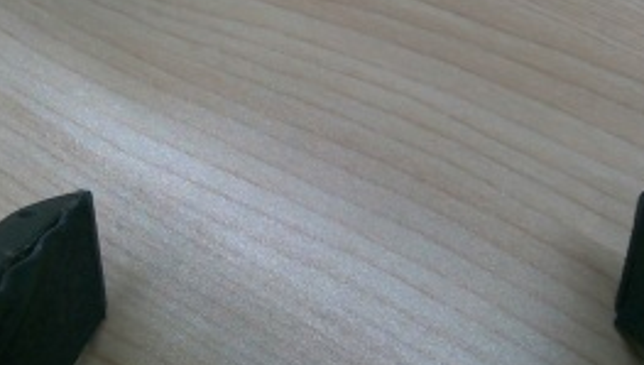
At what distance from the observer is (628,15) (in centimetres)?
12.6

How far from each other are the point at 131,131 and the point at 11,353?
0.192 ft

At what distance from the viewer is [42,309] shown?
0.224ft

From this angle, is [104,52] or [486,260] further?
[104,52]

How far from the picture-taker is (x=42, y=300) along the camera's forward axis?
6.8 centimetres

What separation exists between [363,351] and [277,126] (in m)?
0.048

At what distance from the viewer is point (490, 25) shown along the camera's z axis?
0.125m

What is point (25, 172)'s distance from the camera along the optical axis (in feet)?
0.351

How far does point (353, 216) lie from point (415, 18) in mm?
53

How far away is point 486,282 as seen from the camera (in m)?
0.099

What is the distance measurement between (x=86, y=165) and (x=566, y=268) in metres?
0.096

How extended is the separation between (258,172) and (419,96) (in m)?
0.039

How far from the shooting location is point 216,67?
4.68 inches

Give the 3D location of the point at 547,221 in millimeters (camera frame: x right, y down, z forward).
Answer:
(44, 8, 104)

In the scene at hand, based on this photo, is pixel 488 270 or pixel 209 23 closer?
pixel 488 270

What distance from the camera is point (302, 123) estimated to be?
0.369 feet

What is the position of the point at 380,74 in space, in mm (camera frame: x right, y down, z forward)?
(13, -24, 118)

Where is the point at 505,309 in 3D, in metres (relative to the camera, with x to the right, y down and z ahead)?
(0.033, 0.023, 0.096)

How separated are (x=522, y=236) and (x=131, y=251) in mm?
75

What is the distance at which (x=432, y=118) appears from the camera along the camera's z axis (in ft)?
0.372

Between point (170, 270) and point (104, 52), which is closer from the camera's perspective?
point (170, 270)
